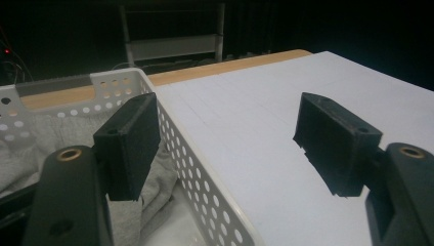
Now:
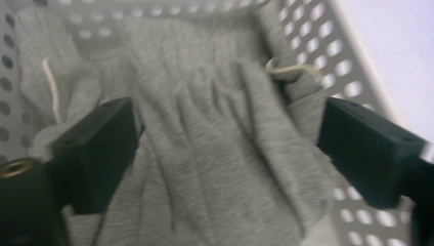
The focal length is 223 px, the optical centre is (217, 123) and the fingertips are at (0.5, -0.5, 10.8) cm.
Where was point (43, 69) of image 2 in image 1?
out of view
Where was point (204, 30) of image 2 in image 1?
[94, 120]
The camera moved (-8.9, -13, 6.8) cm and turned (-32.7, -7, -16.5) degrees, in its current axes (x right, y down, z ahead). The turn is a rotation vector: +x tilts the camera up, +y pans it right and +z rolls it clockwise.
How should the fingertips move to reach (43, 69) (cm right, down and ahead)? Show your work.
In image 1: out of view, so can't triangulate
Estimated depth ≈ 12.5 cm
Right of the camera ≈ -9.9 cm
Down from the camera ≈ -3.1 cm
Offset = (right, down, depth) - fingertips = (-9.9, -3.1, 12.5) - (0.5, -0.5, 10.8) = (-10.4, -2.6, 1.7) cm
Between the fingers? no
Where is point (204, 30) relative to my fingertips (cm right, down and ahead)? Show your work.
In image 1: (94, 120)
Lens distortion: small
With the camera's turn undone = (94, 120) rotated by (32.7, 7, 16.5) degrees = (130, -59)
Parallax in y = -59 - 30 = -89 px
Pixels from centre = -59 - 123 = -182 px
Depth = (focal length × move down - pixels from centre × move ahead) / parallax = (223 × (-13) - (-182) × 6.8) / (-89) = (-2899 - (-1237.6)) / (-89) = -1661.4 / (-89) = 18.7 cm
Right of the camera = (x - centre x) × depth / focal length = (204 - 217) × 18.7 / 223 = -1.1 cm
Down from the camera = (y - centre y) × depth / focal length = (30 - 123) × 18.7 / 223 = -7.8 cm
Offset = (right, down, depth) - fingertips = (-1.1, -7.8, 18.7) - (0.5, -0.5, 10.8) = (-1.6, -7.3, 7.9) cm
Between the fingers? no
